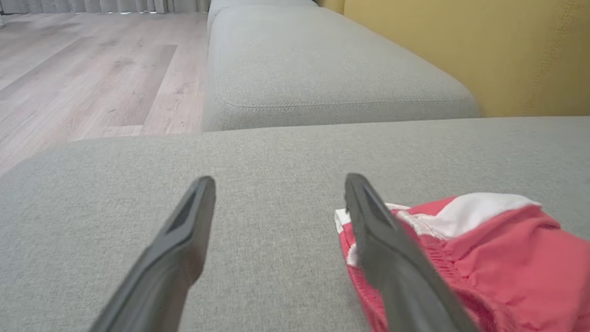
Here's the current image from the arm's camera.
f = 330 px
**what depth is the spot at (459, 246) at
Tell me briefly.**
Roughly 21 cm from the viewpoint.

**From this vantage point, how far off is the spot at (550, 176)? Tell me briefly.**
Approximately 35 cm.

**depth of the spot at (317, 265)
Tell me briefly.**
I'd estimate 24 cm.

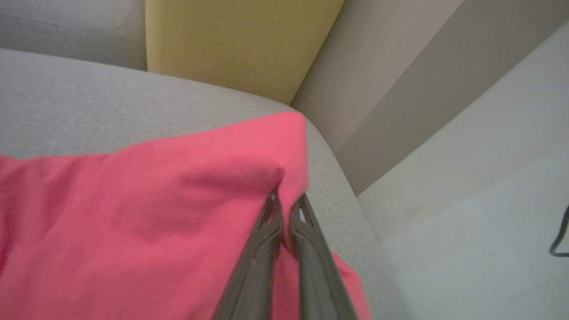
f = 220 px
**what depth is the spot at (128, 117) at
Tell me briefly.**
Roughly 23 cm from the viewpoint.

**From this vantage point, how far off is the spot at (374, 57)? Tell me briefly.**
Approximately 38 cm.

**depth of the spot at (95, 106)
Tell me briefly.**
I'd estimate 22 cm.

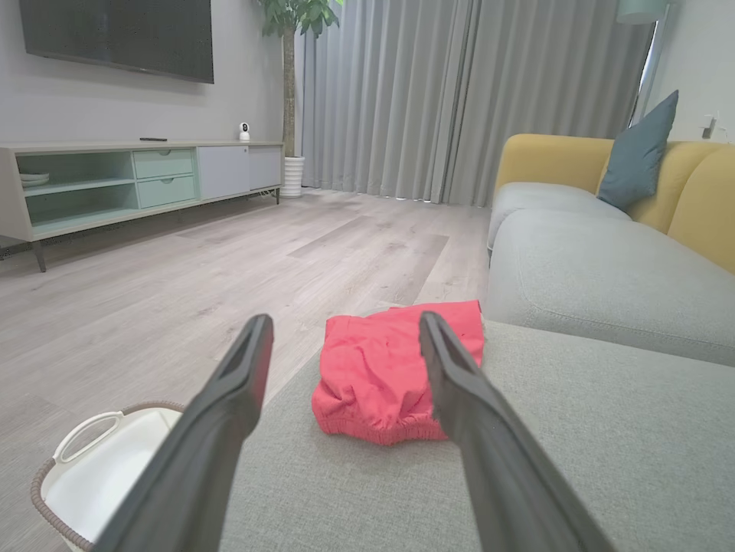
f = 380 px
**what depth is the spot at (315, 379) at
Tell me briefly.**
Roughly 41 cm from the viewpoint.

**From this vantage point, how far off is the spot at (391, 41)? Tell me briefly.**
Approximately 360 cm.

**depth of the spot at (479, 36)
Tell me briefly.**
I'd estimate 339 cm.

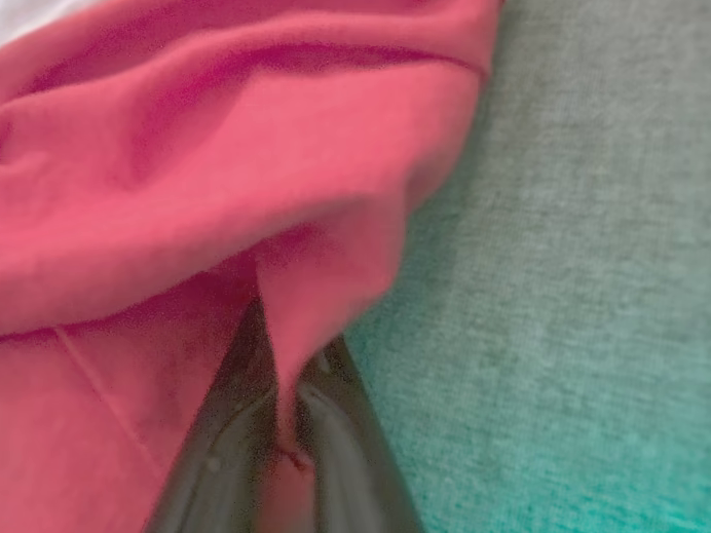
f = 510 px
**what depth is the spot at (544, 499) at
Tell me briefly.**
Roughly 8 cm from the viewpoint.

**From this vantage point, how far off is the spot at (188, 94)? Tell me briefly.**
Approximately 10 cm.

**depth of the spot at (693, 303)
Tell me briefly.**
I'd estimate 8 cm.

